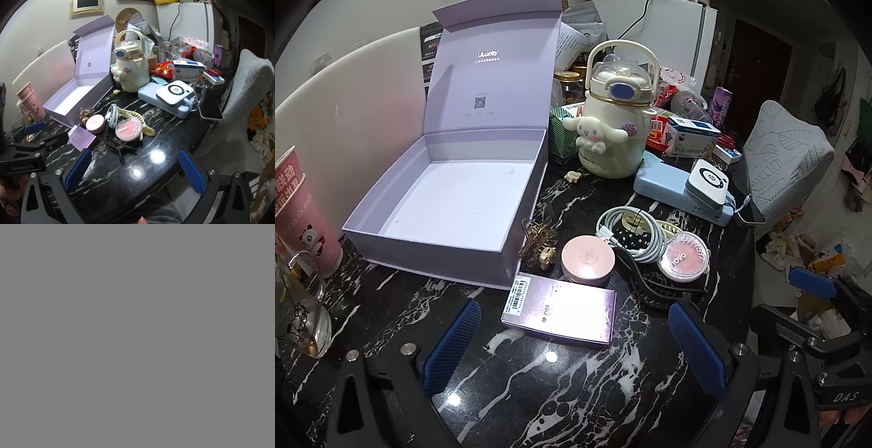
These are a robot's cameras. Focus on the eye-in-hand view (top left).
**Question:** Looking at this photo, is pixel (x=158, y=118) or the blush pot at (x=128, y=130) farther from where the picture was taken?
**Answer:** pixel (x=158, y=118)

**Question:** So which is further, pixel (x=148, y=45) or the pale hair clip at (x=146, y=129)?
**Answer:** pixel (x=148, y=45)

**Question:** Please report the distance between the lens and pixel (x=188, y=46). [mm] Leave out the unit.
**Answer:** 459

